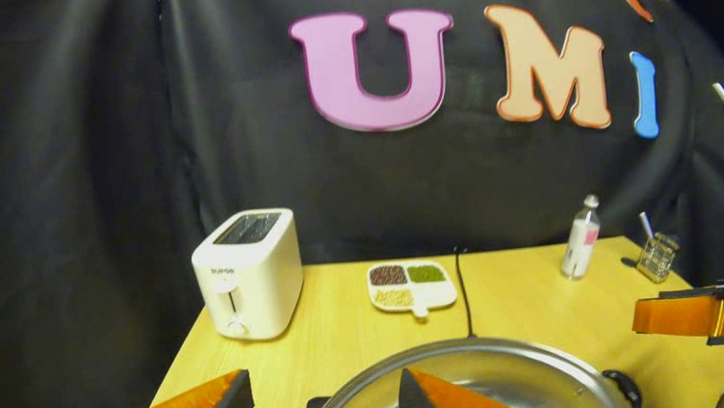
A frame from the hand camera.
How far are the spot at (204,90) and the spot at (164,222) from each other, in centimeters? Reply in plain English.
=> Straight-line distance, the spot at (204,90) to the spot at (164,222): 31.8 cm.
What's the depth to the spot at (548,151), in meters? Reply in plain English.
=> In camera coordinates, the spot at (548,151) has a depth of 0.586 m.
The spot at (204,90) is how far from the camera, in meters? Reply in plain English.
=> From the viewpoint of this photo, the spot at (204,90) is 0.539 m away.
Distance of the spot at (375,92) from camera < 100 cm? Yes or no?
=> Yes.
